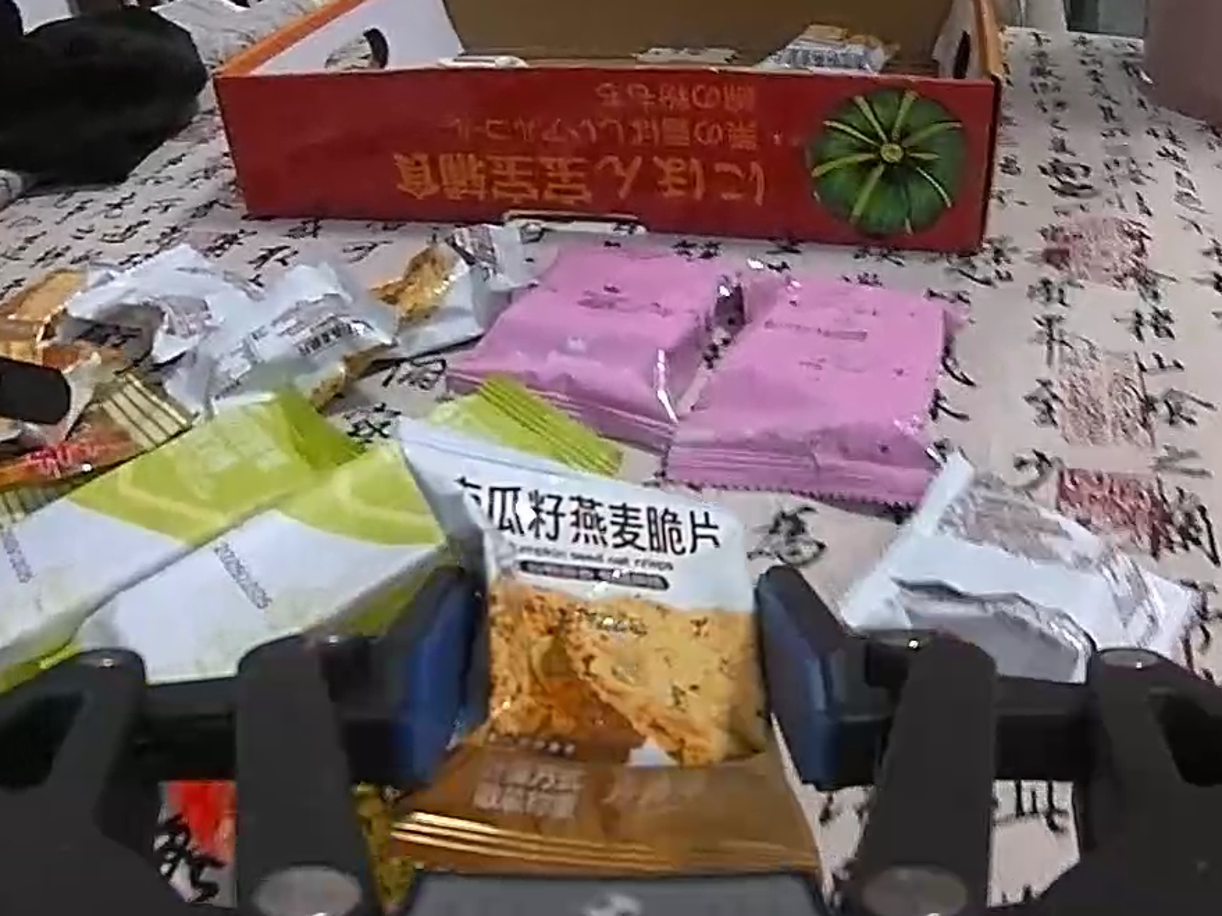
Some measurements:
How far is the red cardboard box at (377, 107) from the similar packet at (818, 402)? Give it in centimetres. Best guess: 22.7 centimetres.
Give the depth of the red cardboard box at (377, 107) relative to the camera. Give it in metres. Depth: 0.403 metres.
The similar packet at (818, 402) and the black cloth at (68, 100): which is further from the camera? The black cloth is farther.
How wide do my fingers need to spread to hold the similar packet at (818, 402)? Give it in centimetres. 6.4 centimetres or so.
